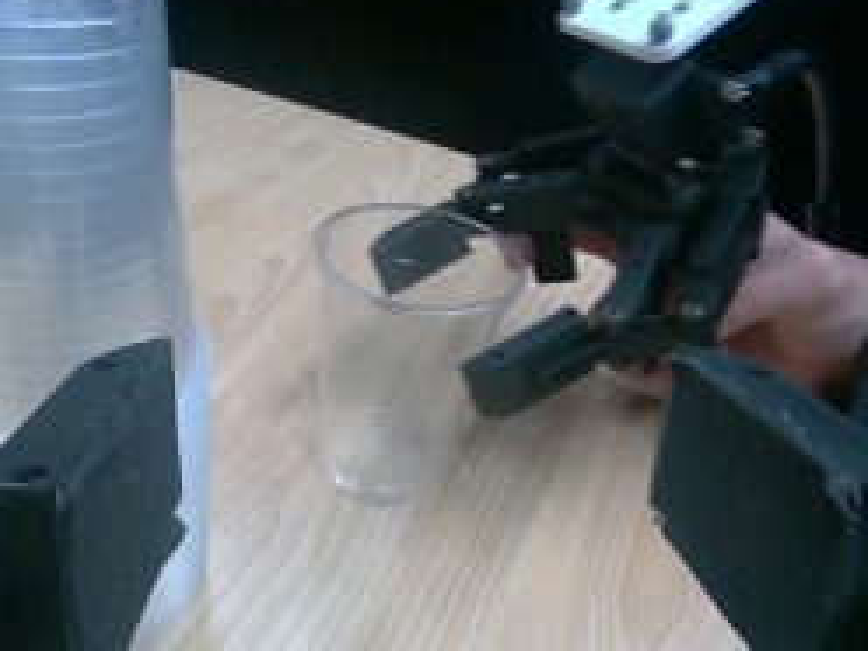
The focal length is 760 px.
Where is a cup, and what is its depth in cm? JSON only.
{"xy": [418, 271], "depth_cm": 28.8}
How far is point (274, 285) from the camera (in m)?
0.396
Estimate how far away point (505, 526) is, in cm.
28.3
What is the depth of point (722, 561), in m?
0.089
